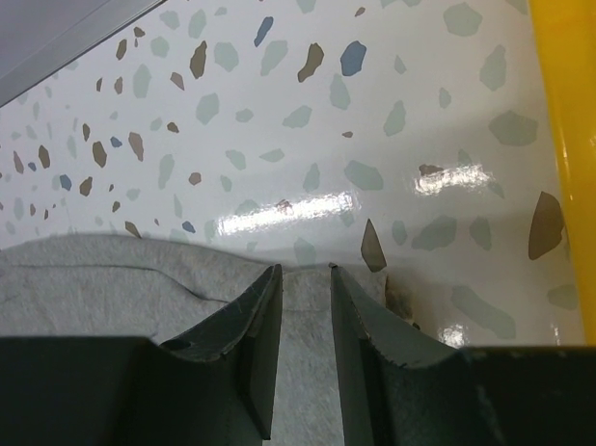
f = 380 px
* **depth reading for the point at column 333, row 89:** 7.3 inches
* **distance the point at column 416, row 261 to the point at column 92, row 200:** 9.5 inches
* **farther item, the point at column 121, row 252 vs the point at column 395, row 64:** The point at column 121, row 252
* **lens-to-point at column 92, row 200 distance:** 11.3 inches
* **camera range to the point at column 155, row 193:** 10.0 inches
